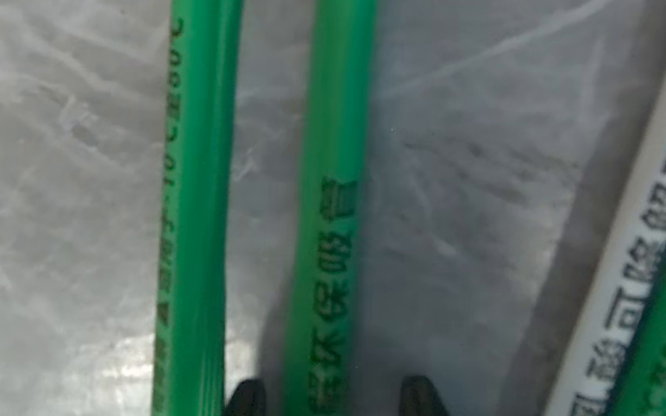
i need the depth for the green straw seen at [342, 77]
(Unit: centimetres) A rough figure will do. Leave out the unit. 8
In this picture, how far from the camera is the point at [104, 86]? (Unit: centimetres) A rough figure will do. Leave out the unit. 9
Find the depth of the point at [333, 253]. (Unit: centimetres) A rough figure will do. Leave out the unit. 9
